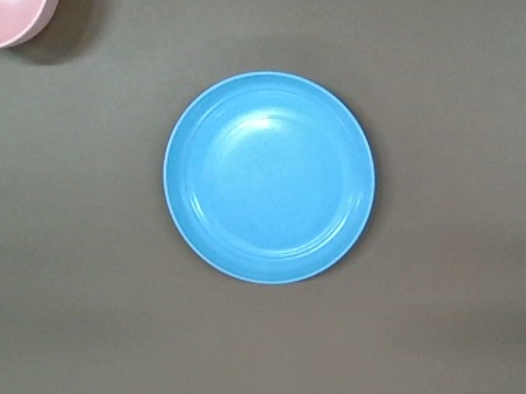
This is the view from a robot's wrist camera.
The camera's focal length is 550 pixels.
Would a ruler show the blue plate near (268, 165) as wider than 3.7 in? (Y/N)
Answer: Y
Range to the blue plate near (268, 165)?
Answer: Approximately 52.5 cm
